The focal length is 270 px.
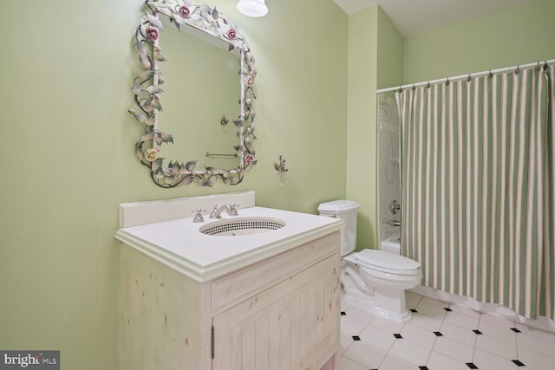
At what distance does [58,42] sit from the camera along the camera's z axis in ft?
3.09

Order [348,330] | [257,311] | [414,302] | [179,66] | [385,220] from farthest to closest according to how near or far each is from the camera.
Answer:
[385,220], [414,302], [348,330], [179,66], [257,311]

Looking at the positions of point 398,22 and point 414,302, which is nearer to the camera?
point 414,302

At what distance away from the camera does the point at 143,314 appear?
974mm

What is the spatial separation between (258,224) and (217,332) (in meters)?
0.64

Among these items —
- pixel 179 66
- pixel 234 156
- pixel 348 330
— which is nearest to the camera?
pixel 179 66

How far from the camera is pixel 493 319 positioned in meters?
2.01

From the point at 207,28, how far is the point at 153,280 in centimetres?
123

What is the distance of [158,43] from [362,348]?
204 cm

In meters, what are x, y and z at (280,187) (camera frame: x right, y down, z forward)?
(0.02, 0.02, 1.89)

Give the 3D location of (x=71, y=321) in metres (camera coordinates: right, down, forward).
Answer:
(-0.77, 0.51, 1.00)

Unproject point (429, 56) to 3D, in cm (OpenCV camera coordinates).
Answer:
(166, -140, 290)

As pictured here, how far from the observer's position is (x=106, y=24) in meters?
1.05

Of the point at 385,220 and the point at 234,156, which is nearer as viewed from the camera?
the point at 234,156

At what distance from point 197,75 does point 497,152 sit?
211cm

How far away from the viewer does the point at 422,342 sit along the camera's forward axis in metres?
1.74

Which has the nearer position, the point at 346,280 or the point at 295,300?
the point at 295,300

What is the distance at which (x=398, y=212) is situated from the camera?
112 inches

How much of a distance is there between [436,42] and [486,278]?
2.40 m

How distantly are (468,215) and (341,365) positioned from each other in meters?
1.45

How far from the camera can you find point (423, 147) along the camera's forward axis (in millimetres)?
2238

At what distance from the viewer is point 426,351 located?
65.1 inches

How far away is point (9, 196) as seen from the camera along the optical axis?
866 millimetres
